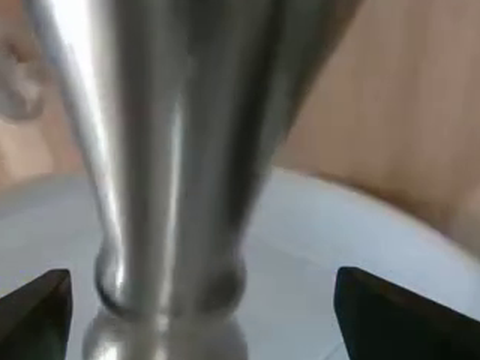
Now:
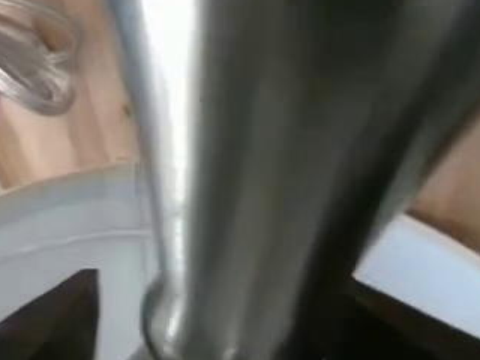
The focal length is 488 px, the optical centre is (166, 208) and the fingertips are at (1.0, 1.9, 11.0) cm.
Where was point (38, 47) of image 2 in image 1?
[8, 60]
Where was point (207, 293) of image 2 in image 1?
[141, 245]
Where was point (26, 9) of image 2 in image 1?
out of view
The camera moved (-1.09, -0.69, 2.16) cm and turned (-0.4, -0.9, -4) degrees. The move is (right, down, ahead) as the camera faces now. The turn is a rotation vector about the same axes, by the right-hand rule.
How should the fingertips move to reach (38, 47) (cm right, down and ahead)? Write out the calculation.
Match in image 1: (8, 60)
Lens distortion: small
Without the rotation = (8, 60) rotated by (0.4, 0.9, 4) degrees = (27, 47)
Parallax in x = 27 − 38 = -11 px
Pixels from centre = 27 − 166 = -139 px
Depth = (focal length × move right − pixels from centre × move ahead) / parallax = (488 × (-1.09) − (-139) × 2.16) / (-11) = (-531.92 − (-300.24)) / (-11) = -231.68 / (-11) = 21.1 cm
Right of the camera = (x − centre x) × depth / focal length = (38 − 166) × 21.1 / 488 = -5.5 cm
Down from the camera = (y − centre y) × depth / focal length = (47 − 208) × 21.1 / 488 = -7.0 cm
Offset = (right, down, depth) − fingertips = (-5.5, -7.0, 21.1) − (1.0, 1.9, 11.0) = (-6.5, -8.9, 10.1) cm
Between the fingers? no
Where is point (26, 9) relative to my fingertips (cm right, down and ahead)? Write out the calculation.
Match in image 1: out of view, so can't triangulate
Depth by eye ≈ 21.1 cm
Right of the camera = (x − centre x) × depth / focal length = (26 − 166) × 21.1 / 488 = -6.1 cm
Down from the camera = (y − centre y) × depth / focal length = (9 − 208) × 21.1 / 488 = -8.6 cm
Offset = (right, down, depth) − fingertips = (-6.1, -8.6, 21.1) − (1.0, 1.9, 11.0) = (-7.1, -10.5, 10.1) cm
Between the fingers? no
